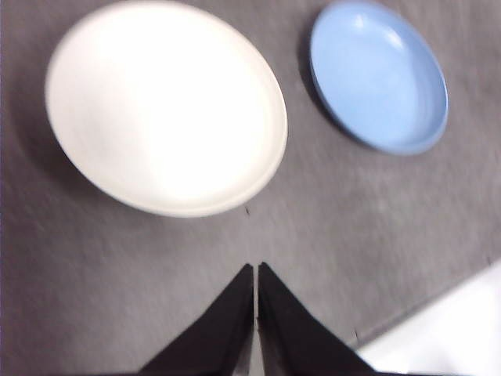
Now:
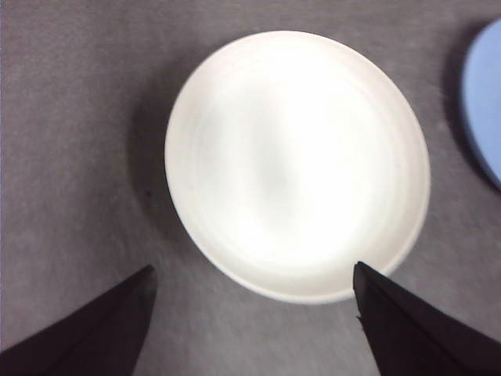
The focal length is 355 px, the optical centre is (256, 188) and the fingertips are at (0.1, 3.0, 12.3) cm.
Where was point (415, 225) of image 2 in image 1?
[278, 153]
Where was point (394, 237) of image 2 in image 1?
[262, 164]
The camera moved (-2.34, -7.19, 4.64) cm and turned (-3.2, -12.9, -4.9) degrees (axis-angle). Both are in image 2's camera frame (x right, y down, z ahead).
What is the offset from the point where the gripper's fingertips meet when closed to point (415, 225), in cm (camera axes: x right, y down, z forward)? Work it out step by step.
In image 1: (278, 153)
Lens distortion: small
Corrected for the turn = (278, 153) rotated by (3.2, 12.9, 4.9) degrees = (365, 137)
Parallax in y = 137 - 225 = -88 px
Pixels from centre = 137 - 188 = -51 px
Depth = (focal length · move down - pixels from centre · move ahead) / parallax = (355 · (-7.19) - (-51) · 4.64) / (-88) = (-2552.45 - (-236.64)) / (-88) = -2315.81 / (-88) = 26.3 cm
Right of the camera = (x - centre x) · depth / focal length = (415 - 256) · 26.3 / 355 = 11.8 cm
Down from the camera = (y - centre y) · depth / focal length = (225 - 188) · 26.3 / 355 = 2.7 cm
From the fingertips = (right, down, depth) - fingertips = (11.8, 2.7, 26.3) - (0.1, 3.0, 12.3) = (11.7, -0.3, 14.0) cm
Is that point where the fingertips would close? no
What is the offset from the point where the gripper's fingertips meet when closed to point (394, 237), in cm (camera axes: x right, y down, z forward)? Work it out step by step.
In image 1: (262, 164)
Lens distortion: small
Corrected for the turn = (262, 164) rotated by (3.2, 12.9, 4.9) degrees = (347, 147)
Parallax in y = 147 - 237 = -90 px
Pixels from centre = 147 - 188 = -41 px
Depth = (focal length · move down - pixels from centre · move ahead) / parallax = (355 · (-7.19) - (-41) · 4.64) / (-90) = (-2552.45 - (-190.24)) / (-90) = -2362.21 / (-90) = 26.2 cm
Right of the camera = (x - centre x) · depth / focal length = (394 - 256) · 26.2 / 355 = 10.2 cm
Down from the camera = (y - centre y) · depth / focal length = (237 - 188) · 26.2 / 355 = 3.6 cm
From the fingertips = (right, down, depth) - fingertips = (10.2, 3.6, 26.2) - (0.1, 3.0, 12.3) = (10.1, 0.6, 13.9) cm
Is that point where the fingertips would close? no
